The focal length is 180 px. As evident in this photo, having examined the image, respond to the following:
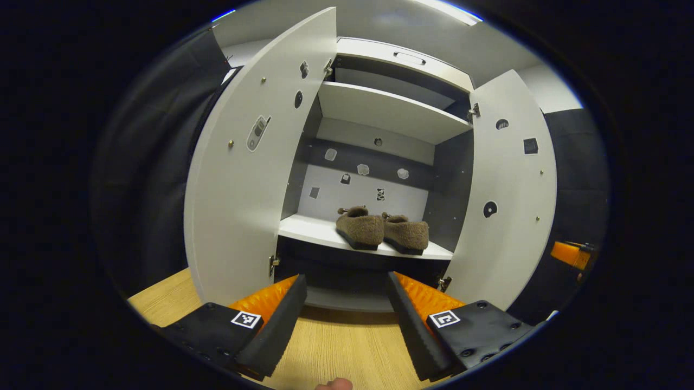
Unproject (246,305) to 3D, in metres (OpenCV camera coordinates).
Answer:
(-0.065, 0.079, 0.077)

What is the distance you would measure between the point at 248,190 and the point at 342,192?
462mm

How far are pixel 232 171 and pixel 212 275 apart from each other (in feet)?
0.478

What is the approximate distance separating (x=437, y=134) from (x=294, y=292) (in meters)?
0.671

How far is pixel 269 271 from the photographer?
0.362 meters

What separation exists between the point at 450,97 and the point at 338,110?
1.416 feet

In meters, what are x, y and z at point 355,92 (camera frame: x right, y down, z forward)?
(0.026, -0.337, 0.405)

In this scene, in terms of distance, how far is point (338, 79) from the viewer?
1.758ft

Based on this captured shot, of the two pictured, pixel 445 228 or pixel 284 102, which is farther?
pixel 445 228

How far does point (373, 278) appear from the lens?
589 millimetres

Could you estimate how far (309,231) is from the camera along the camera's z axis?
1.458 ft

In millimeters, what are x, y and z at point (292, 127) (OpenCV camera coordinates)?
(-108, -159, 308)

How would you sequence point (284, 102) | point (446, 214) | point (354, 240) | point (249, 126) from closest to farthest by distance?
point (249, 126), point (284, 102), point (354, 240), point (446, 214)

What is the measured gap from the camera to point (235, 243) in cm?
19.7

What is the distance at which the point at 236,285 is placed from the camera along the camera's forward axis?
0.658 feet

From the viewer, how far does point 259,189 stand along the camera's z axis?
0.251 m

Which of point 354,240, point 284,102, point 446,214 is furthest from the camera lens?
point 446,214

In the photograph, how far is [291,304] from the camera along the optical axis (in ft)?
0.316

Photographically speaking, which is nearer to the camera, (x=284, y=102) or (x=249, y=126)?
(x=249, y=126)

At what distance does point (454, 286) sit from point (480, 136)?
1.573 feet

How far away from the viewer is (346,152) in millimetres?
639

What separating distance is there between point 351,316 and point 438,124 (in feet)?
2.594
